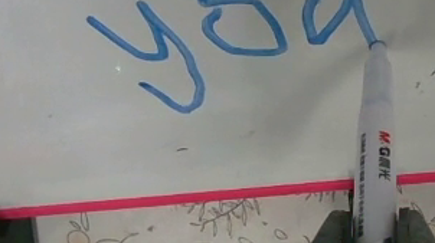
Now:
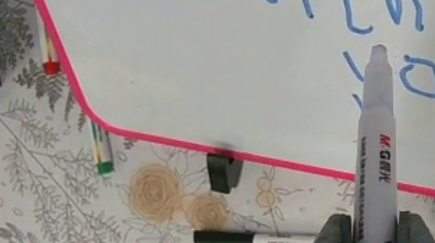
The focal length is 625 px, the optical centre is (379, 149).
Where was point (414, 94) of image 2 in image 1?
[238, 56]
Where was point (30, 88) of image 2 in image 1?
out of view
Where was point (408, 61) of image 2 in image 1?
[207, 8]
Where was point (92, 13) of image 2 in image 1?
out of view
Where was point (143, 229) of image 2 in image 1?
out of view
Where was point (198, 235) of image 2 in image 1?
out of view
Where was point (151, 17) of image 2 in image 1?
out of view
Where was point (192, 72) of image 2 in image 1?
out of view
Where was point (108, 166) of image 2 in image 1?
out of view
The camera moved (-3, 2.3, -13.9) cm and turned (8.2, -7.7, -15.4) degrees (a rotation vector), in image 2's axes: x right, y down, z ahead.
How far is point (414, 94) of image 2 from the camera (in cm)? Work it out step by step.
In image 1: (238, 56)
Lens distortion: small
With the camera's turn undone = (238, 56) rotated by (-8.2, 7.7, 15.4) degrees = (342, 124)
Parallax in x = 342 − 414 = -72 px
Pixels from centre = 342 − 379 = -37 px
Depth = (focal length × move right − pixels from centre × move ahead) / parallax = (625 × (-3) − (-37) × (-13.9)) / (-72) = (-1875 − 514.3) / (-72) = -2389.3 / (-72) = 33.2 cm
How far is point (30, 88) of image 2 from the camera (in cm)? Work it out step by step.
In image 1: out of view, so can't triangulate
Depth by eye ≈ 44.8 cm
